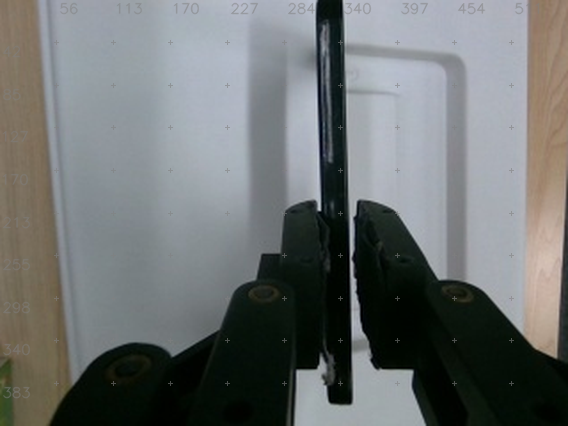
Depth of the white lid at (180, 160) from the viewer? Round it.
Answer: 0.24 m
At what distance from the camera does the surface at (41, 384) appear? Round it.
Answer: 0.25 m
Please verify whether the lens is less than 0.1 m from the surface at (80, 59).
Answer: No
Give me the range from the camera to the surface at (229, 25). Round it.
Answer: 0.24 m
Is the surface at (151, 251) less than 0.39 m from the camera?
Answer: Yes
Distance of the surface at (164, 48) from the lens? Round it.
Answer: 0.24 m
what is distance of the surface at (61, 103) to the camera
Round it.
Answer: 0.23 m
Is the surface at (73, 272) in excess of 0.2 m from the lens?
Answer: Yes
